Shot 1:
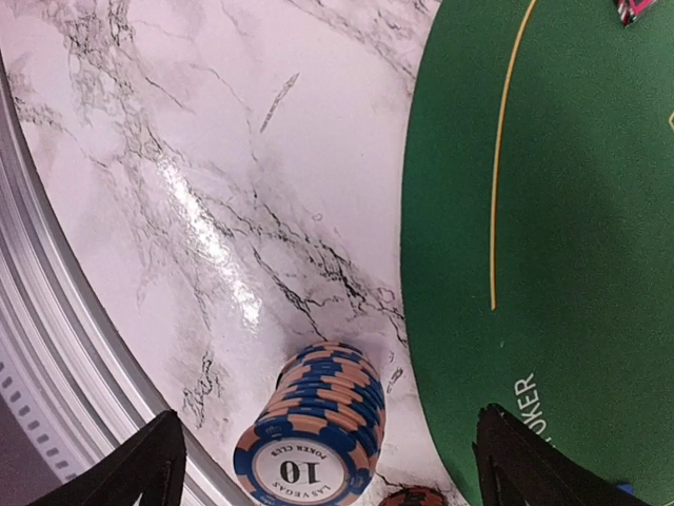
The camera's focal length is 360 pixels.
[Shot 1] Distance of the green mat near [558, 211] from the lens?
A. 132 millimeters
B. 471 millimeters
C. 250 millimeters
A.
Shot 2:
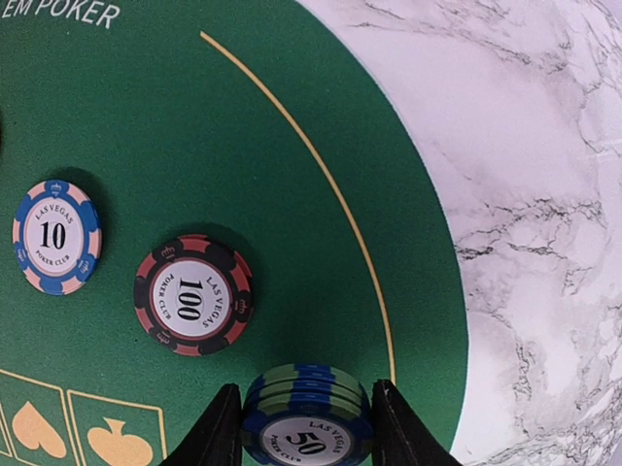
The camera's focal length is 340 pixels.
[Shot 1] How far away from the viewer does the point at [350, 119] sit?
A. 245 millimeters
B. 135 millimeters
B.
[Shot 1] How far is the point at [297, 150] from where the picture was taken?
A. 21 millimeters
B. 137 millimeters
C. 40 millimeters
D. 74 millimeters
B.
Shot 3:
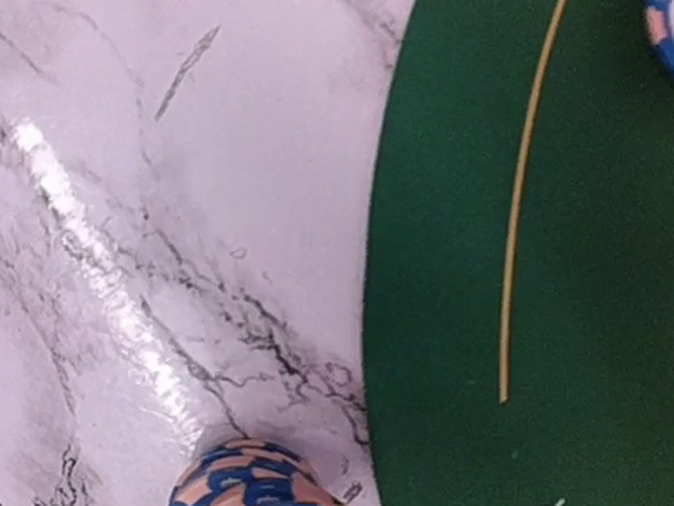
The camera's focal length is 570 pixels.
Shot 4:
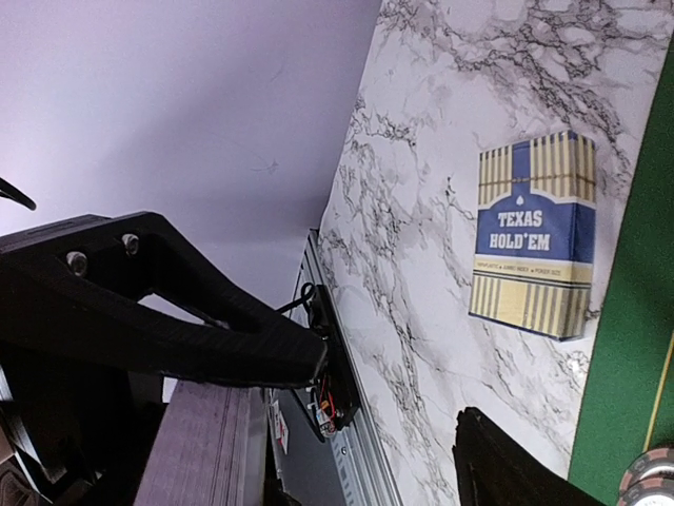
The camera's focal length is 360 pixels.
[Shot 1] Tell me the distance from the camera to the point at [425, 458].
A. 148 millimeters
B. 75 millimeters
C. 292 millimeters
A.
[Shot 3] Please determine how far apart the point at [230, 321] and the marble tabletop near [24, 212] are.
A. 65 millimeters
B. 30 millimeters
A.
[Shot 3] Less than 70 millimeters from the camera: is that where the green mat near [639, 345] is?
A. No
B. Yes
A.
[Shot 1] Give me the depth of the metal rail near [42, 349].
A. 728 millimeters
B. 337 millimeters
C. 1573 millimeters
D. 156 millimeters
D.
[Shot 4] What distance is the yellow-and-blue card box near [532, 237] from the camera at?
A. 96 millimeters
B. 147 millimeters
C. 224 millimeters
B.
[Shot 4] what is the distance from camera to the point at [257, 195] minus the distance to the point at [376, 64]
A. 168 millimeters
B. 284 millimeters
A.
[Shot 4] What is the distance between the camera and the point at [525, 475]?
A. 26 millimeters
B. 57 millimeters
B.
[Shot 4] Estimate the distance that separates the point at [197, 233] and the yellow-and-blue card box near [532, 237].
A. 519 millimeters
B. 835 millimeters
A.
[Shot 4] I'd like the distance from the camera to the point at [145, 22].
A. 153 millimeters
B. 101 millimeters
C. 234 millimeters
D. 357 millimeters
D.
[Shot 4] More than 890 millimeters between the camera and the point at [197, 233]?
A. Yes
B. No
B.
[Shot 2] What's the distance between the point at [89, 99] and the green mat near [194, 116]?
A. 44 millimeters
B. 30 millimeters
A.
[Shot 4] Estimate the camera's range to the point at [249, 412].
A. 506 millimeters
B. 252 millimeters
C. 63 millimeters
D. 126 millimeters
C.
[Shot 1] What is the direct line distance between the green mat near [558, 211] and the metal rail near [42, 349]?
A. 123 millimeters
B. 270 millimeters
B.
